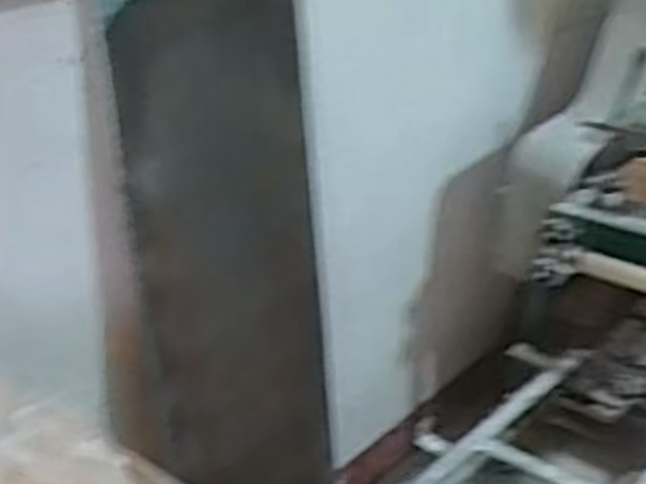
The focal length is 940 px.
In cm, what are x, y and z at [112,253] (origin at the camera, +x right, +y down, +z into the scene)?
(-26.7, 1.4, 118.5)

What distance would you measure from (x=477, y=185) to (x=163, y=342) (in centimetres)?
82.8

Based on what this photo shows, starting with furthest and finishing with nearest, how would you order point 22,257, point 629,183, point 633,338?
point 633,338 → point 629,183 → point 22,257

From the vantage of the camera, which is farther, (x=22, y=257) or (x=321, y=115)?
(x=321, y=115)

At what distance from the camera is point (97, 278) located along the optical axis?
3.822 ft

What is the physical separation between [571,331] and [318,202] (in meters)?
0.785

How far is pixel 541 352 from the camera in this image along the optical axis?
2097 millimetres

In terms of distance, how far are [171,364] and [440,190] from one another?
2.583 ft

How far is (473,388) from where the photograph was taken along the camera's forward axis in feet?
7.371

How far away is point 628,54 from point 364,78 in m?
0.628

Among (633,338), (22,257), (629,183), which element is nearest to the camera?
(22,257)

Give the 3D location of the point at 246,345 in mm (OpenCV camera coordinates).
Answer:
(-119, 160, 1445)

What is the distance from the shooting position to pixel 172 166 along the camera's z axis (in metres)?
1.228

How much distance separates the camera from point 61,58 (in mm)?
1056

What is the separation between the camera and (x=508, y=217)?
1891mm

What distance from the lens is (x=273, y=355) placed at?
1497 mm

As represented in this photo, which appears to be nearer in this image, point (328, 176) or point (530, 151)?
point (328, 176)

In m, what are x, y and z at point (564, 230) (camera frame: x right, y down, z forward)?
(0.428, -0.016, 1.762)

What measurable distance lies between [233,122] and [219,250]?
179mm

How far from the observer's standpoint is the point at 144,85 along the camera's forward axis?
45.25 inches

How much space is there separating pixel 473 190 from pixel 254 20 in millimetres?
739

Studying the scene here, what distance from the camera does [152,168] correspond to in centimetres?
119.6

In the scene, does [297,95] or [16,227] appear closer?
[16,227]
